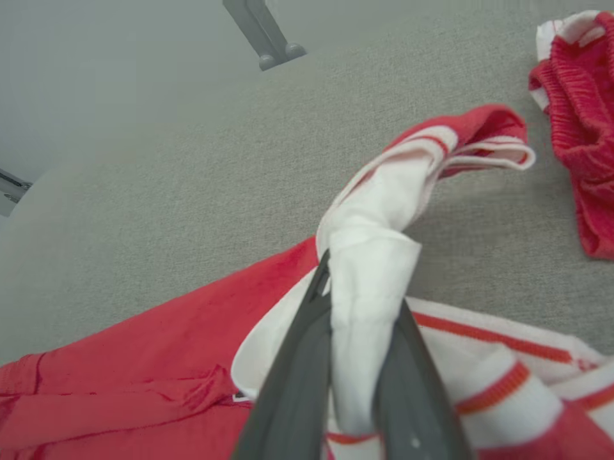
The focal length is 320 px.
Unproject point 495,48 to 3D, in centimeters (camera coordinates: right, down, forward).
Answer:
(14.4, -14.0, 22.5)

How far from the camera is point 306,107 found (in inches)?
11.66

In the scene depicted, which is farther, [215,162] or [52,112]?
[52,112]

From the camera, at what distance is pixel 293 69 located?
0.355m

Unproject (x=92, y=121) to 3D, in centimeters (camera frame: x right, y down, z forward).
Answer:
(-58.3, -29.8, 90.3)

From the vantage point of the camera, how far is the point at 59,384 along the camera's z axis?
0.260m

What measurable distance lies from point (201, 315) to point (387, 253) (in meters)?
0.179

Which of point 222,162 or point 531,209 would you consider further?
point 222,162

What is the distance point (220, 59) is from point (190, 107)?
0.364 meters

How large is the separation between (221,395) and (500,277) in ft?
0.557

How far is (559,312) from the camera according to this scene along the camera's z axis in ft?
0.444

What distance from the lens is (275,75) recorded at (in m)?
0.367

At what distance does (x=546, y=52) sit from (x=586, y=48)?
3.3 centimetres

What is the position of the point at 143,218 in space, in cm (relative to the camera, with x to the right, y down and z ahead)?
(-16.2, -1.2, 33.0)

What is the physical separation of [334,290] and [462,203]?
13.6 cm

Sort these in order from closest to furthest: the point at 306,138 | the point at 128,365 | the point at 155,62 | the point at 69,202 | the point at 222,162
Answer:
the point at 128,365
the point at 306,138
the point at 222,162
the point at 69,202
the point at 155,62

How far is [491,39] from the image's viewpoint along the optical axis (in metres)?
0.233

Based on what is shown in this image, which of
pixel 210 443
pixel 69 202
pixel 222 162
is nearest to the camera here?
pixel 210 443

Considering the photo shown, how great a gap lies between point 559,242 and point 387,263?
0.429 feet

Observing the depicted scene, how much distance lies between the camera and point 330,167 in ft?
0.789

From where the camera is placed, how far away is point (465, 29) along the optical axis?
254mm

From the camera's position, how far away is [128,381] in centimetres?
22.5

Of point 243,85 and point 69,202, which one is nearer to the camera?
point 243,85
